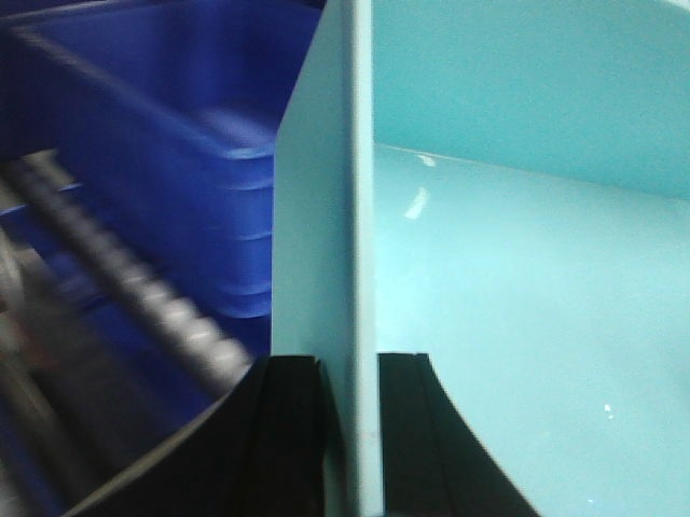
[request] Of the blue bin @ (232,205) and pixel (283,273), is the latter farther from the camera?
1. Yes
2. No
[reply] 2
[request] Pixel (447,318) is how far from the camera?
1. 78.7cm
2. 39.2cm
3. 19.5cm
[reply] 3
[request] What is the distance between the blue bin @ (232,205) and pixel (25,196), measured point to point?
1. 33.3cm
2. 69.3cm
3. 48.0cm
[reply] 1
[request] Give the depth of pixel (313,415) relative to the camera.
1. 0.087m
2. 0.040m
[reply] 1
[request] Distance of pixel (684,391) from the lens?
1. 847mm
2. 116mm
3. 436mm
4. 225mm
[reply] 4
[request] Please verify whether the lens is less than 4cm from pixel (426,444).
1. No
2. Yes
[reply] 1
